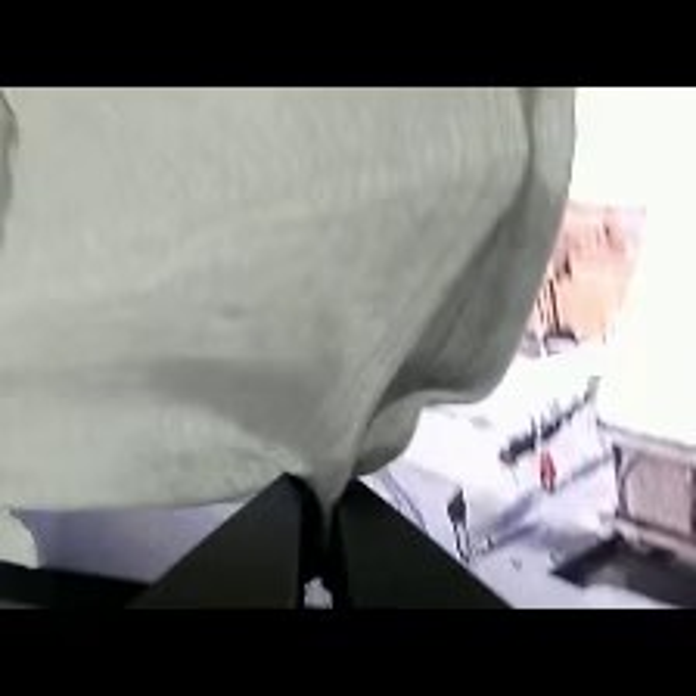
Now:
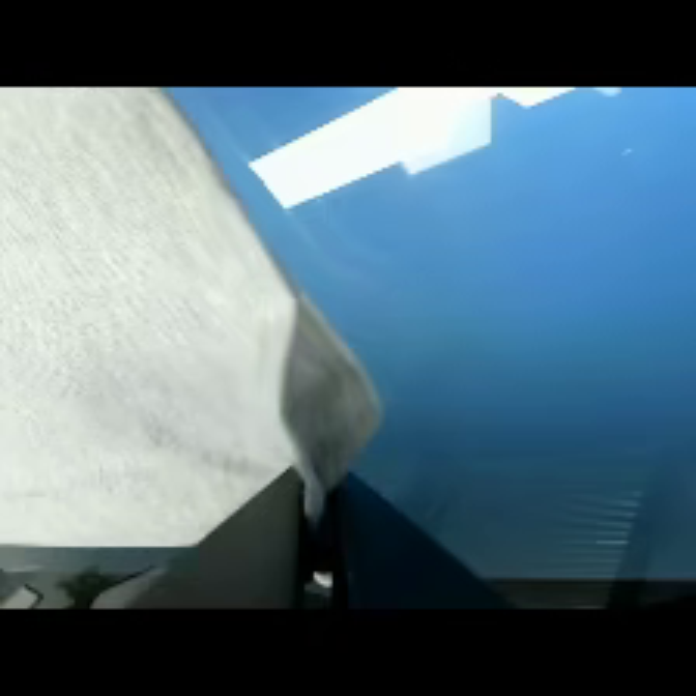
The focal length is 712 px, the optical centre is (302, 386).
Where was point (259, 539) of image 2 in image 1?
on the gripper
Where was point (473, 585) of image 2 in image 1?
on the gripper
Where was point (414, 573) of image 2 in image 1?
on the gripper
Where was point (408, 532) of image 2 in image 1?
on the gripper
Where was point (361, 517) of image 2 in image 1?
on the gripper
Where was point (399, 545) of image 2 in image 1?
on the gripper
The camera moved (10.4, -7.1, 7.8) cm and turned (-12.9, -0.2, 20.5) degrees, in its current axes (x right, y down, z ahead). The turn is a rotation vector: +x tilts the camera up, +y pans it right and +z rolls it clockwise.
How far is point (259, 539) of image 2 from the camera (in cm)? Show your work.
Same point in image 1: it moves with the camera, so can't triangulate
Depth by eye ≈ 12.1 cm
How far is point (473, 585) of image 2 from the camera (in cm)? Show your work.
Same point in image 1: it moves with the camera, so can't triangulate
Depth by eye ≈ 10.6 cm
